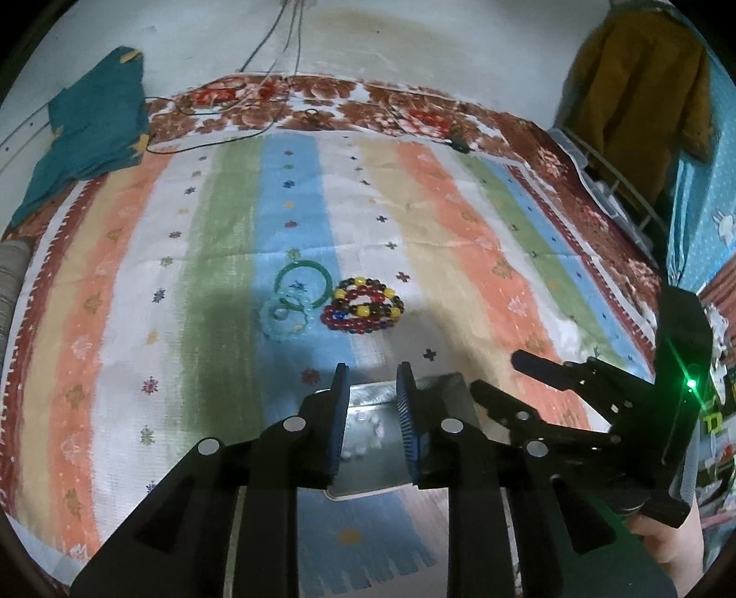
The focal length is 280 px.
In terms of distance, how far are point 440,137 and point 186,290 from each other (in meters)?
0.79

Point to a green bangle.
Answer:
(305, 282)

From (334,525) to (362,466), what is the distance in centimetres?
6.8

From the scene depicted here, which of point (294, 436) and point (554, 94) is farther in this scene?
point (554, 94)

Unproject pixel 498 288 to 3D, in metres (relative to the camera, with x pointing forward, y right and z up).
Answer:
(0.426, 0.203, 0.025)

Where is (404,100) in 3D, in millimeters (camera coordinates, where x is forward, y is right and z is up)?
(748, 103, 664)

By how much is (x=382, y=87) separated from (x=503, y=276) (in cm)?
76.1

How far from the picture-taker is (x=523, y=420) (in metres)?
0.13

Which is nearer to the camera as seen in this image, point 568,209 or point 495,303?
point 495,303

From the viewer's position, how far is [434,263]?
0.42 metres

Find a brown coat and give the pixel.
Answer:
[640, 92]

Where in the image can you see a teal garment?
(92, 134)

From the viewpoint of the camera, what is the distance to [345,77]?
0.71 m

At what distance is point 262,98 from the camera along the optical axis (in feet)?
2.11

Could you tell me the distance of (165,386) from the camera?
231mm

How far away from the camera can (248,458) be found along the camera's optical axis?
63 mm

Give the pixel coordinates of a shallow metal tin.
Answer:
[449,391]

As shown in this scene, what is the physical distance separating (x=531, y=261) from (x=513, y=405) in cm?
44.8

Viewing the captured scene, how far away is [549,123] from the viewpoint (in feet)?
3.10

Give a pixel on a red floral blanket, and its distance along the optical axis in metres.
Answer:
(368, 101), 0.718 metres

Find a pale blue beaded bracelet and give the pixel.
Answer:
(286,320)

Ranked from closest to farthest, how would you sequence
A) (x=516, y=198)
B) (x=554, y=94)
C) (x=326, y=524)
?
(x=326, y=524)
(x=516, y=198)
(x=554, y=94)

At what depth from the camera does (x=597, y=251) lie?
623 millimetres
